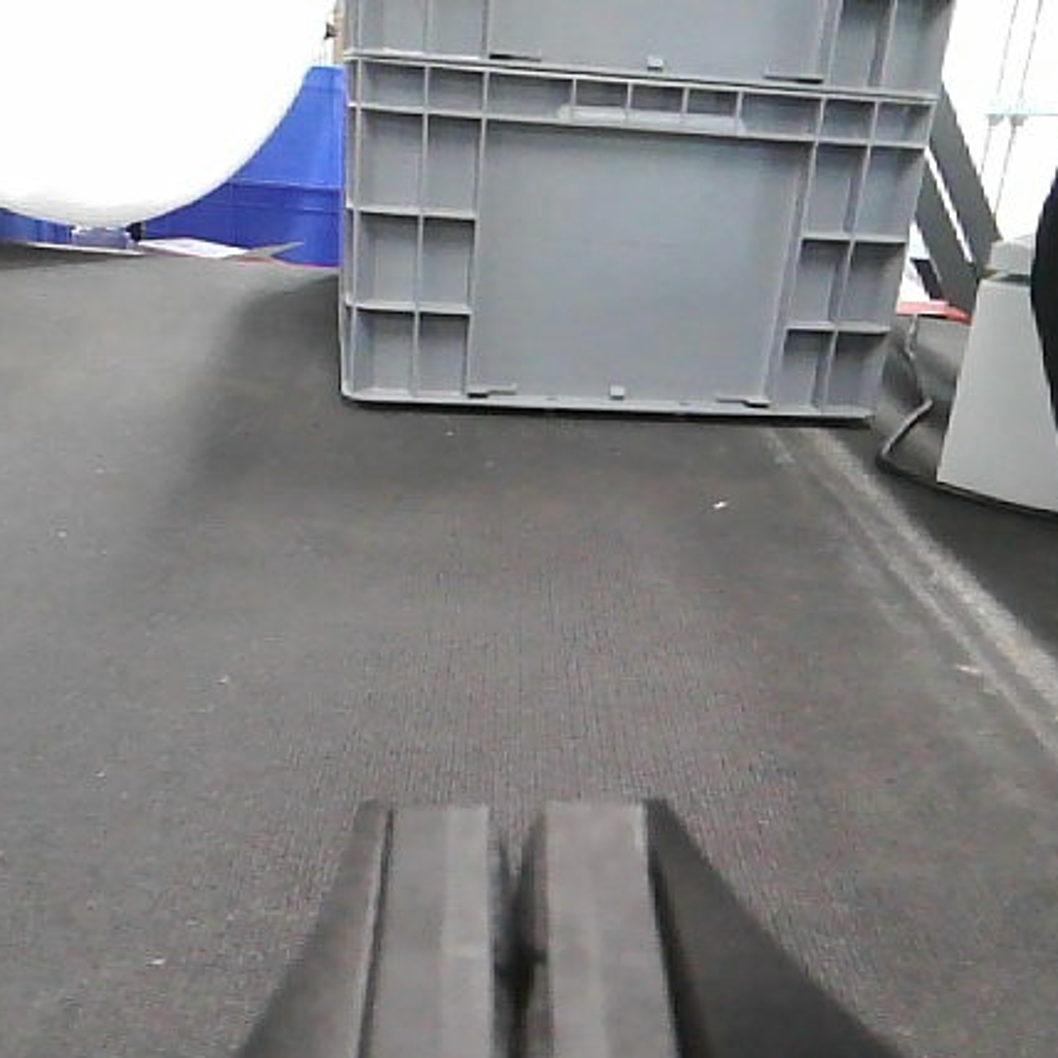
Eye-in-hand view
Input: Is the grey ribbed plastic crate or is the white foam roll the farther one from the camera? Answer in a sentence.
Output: Of the grey ribbed plastic crate and the white foam roll, the one farther from the camera is the white foam roll.
